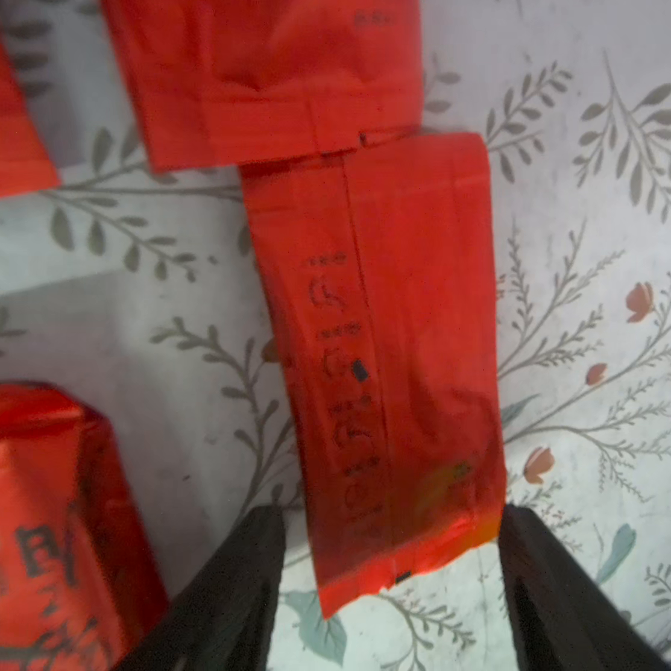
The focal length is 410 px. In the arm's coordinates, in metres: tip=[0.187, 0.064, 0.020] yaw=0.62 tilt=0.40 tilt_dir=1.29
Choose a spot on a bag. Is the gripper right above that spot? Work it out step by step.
Bag: pixel (372, 222)
Spot straight below the gripper: (391, 529)
Offset right in the picture ≈ -0.005 m
Offset up in the picture ≈ 0.067 m
Picture right, in the arm's axes = (cos(yaw), sin(yaw)) = (cos(0.62), sin(0.62)) = (0.814, 0.581)
Picture up, in the arm's axes = (-sin(yaw), cos(yaw)) = (-0.581, 0.814)
Move = offset right × picture right + offset up × picture up = -0.005 × (0.814, 0.581) + 0.067 × (-0.581, 0.814) = (-0.043, 0.052) m
Target = tip + move = (0.187, 0.064) + (-0.043, 0.052) = (0.144, 0.116) m
Distance to move = √((-0.043)² + 0.052²) = 0.067 m
Lined up (within 0.02 m)? 0.067 ≥ 0.02, so no
